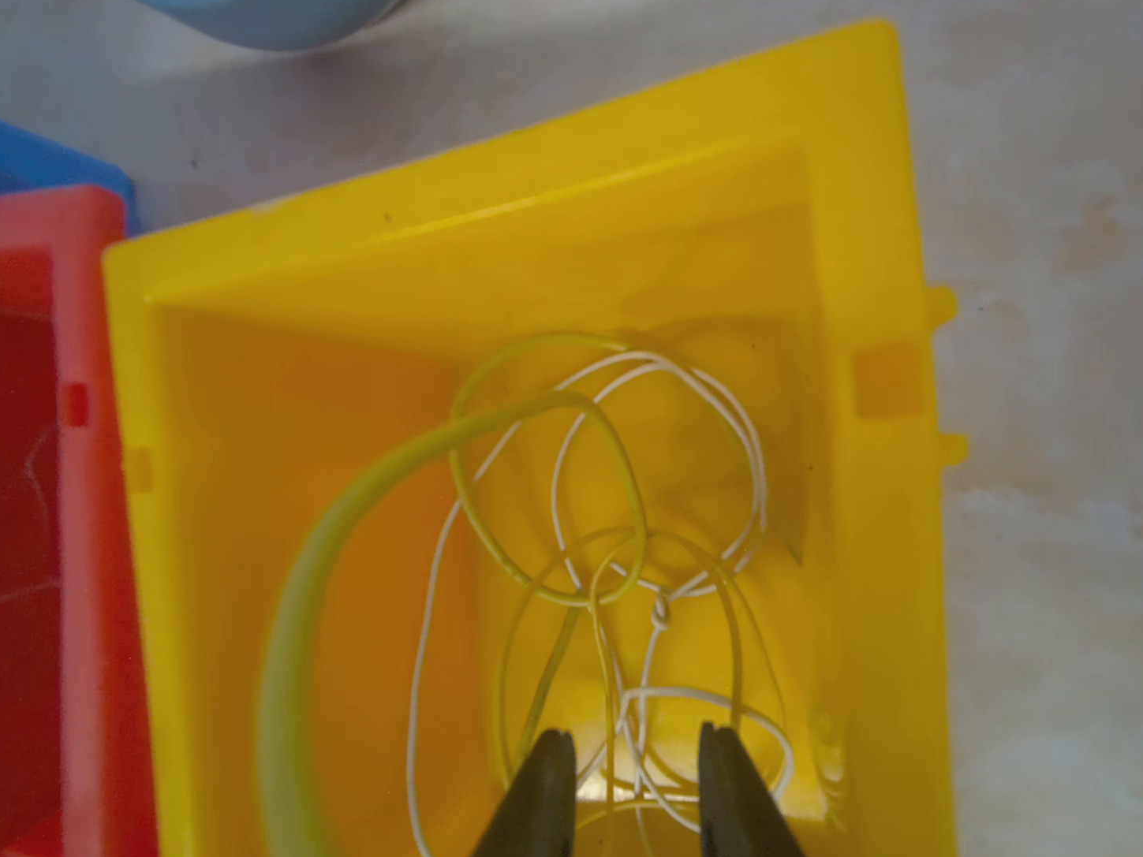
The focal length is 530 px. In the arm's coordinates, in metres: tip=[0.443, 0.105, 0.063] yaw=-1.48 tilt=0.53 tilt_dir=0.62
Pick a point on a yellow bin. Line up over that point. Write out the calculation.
Yellow bin: at (465, 210)
Spot straight below the gripper: (692, 642)
Offset right in the picture ≈ -0.017 m
Offset up in the picture ≈ 0.079 m
Picture right, in the arm's axes = (cos(yaw), sin(yaw)) = (cos(-1.48), sin(-1.48)) = (0.091, -0.996)
Picture up, in the arm's axes = (-sin(yaw), cos(yaw)) = (0.996, 0.091)
Move = offset right × picture right + offset up × picture up = -0.017 × (0.091, -0.996) + 0.079 × (0.996, 0.091) = (0.077, 0.024) m
Goal = tip + move = (0.443, 0.105) + (0.077, 0.024) = (0.520, 0.129) m
Distance to move = √(0.077² + 0.024²) = 0.081 m
Lined up to begin with (within 0.02 m)? 0.081 ≥ 0.02, so no
